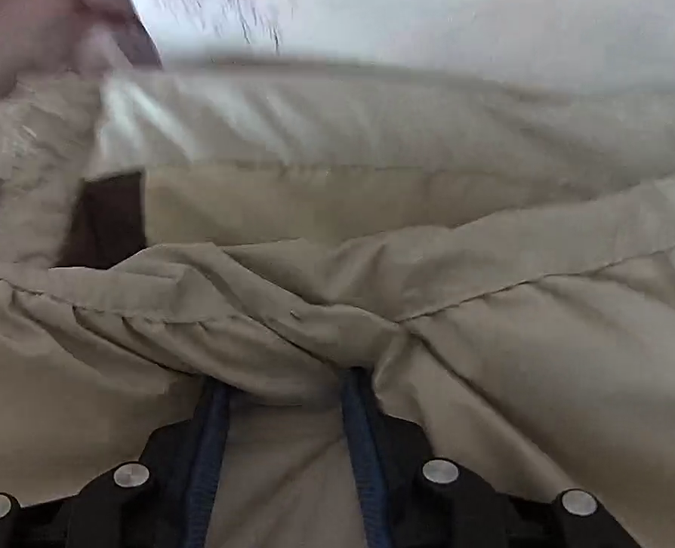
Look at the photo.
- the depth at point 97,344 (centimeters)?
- 10.6 cm.
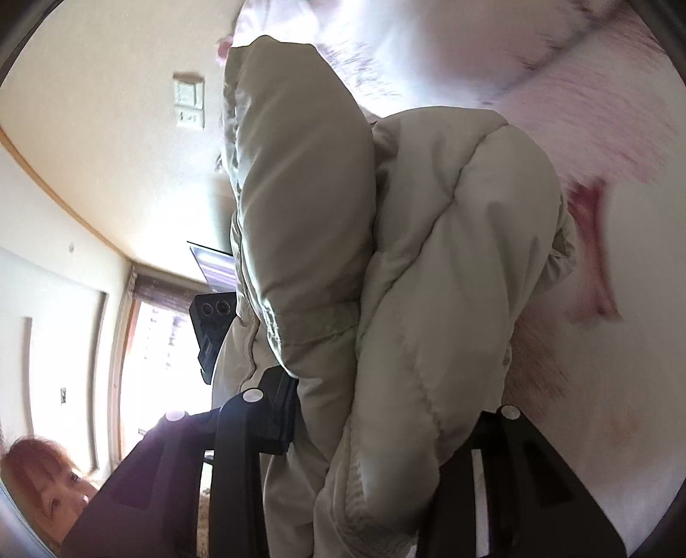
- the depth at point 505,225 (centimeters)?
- 5.9 cm.
